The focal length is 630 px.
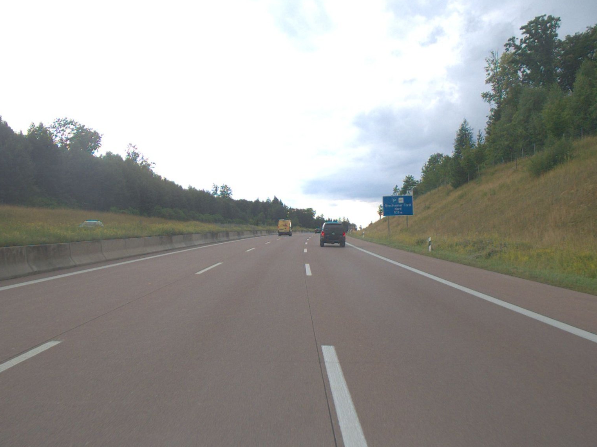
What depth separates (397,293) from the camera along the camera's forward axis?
14.5 m

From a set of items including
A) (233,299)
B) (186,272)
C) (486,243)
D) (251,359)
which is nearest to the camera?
(251,359)

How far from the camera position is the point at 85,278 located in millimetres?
17676

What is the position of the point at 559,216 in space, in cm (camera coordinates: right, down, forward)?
(1482, -39, 3583)

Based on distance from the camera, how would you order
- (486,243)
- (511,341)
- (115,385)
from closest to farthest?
(115,385)
(511,341)
(486,243)

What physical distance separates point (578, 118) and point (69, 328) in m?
71.2

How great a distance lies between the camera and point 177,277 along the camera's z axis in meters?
18.1

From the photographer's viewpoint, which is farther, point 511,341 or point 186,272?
point 186,272

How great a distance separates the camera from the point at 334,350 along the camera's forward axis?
7.70 metres

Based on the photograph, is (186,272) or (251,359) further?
(186,272)

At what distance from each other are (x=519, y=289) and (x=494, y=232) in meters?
23.1

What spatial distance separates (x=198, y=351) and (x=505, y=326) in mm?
4942

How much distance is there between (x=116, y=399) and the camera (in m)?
5.50

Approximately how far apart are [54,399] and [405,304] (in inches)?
323

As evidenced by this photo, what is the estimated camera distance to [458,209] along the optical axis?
218 feet

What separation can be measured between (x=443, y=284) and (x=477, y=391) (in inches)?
442

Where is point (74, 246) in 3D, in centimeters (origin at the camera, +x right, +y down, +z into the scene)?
(-794, 79, 2238)

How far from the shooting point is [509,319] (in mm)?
10605

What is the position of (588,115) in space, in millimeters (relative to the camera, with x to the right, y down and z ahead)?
(31398, -11148, 68517)

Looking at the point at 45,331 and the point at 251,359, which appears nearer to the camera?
the point at 251,359

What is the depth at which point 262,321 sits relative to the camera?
1006 cm

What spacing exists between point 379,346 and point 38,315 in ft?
19.1

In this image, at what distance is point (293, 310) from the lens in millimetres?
11414
